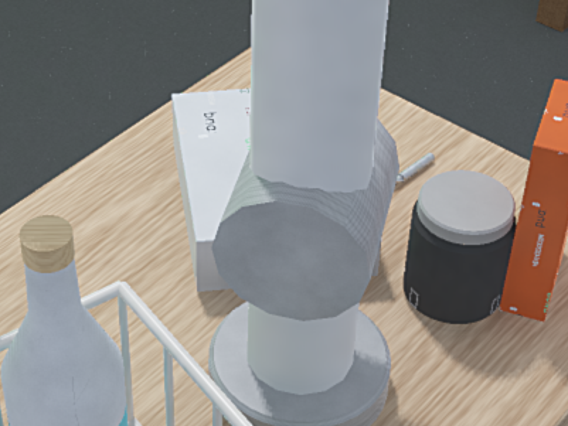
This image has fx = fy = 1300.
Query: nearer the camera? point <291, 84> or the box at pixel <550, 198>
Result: Point <291, 84>
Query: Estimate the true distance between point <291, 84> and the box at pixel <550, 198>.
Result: 30.4cm
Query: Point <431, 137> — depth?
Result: 128.1cm
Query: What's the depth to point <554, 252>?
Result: 105.0cm
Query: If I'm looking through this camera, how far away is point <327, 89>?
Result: 79.7cm
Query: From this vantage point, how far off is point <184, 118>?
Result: 119.4cm
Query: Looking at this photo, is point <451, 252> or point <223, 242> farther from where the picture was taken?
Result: Point <451, 252>
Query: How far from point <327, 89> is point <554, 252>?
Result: 33.3cm
